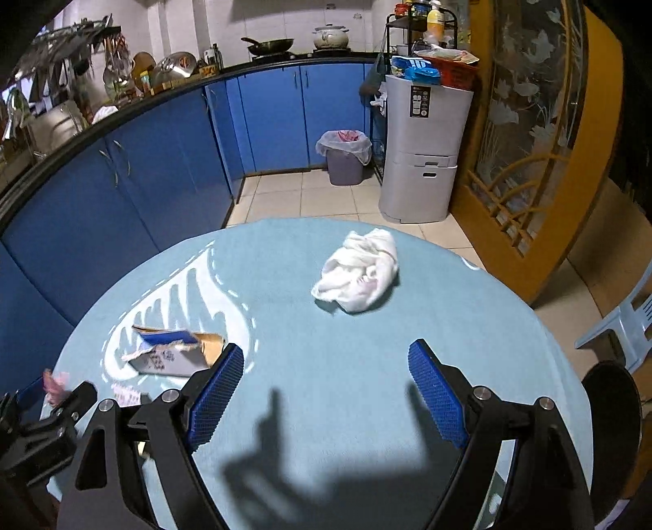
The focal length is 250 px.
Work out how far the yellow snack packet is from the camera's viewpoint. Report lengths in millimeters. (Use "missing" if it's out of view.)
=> missing
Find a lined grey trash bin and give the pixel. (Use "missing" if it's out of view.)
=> 345,157
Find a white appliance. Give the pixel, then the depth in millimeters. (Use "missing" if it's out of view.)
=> 424,151, 912 mm
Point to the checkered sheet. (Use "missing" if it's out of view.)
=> missing
